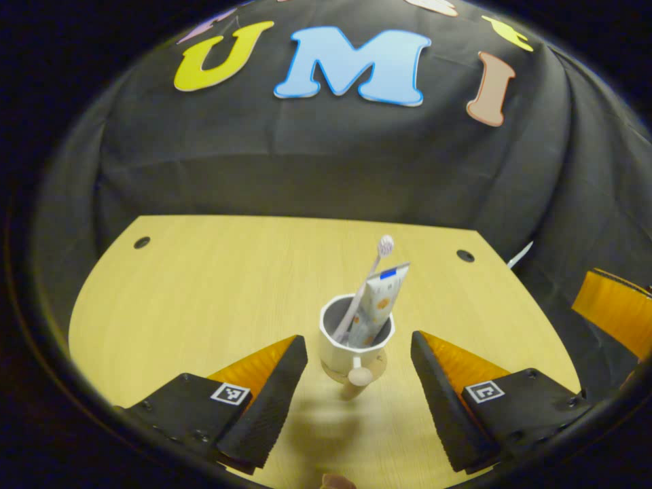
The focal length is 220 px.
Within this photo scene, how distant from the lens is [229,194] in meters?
0.534

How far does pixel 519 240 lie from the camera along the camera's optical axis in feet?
1.727

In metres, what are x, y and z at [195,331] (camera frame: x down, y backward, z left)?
(0.168, -0.306, 0.240)

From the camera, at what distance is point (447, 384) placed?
68mm

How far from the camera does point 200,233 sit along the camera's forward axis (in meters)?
0.535

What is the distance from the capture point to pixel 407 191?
529 millimetres

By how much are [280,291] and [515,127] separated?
736 mm

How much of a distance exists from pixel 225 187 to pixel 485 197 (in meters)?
0.732

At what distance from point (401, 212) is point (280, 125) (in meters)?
0.412

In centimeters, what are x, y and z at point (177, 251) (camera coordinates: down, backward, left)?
(1.7, -47.1, 39.0)

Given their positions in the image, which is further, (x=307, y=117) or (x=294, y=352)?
(x=307, y=117)

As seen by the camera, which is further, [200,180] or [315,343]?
[200,180]

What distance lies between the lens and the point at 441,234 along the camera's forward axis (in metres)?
0.610

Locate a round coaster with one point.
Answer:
[377,367]

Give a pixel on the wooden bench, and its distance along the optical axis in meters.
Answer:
(210, 285), 0.398 meters

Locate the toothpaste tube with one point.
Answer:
[376, 302]

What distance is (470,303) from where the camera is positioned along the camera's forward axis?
39.9cm

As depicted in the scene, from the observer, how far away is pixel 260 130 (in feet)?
1.375

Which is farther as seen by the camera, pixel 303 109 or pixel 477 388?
pixel 303 109

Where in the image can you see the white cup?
(356, 339)

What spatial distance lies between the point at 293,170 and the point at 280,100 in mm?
200
